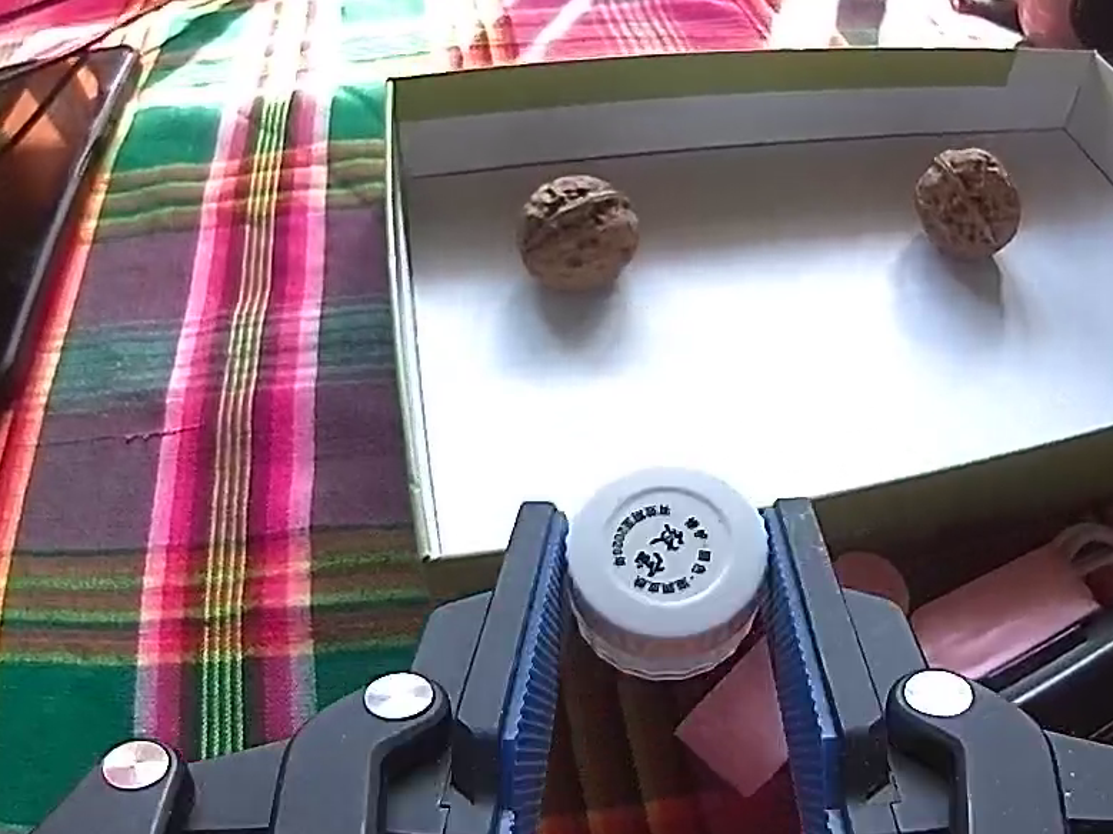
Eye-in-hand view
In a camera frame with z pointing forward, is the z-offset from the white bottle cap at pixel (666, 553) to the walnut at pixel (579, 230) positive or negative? positive
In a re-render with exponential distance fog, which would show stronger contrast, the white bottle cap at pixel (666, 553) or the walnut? the white bottle cap
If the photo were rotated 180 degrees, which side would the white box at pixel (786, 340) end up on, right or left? left
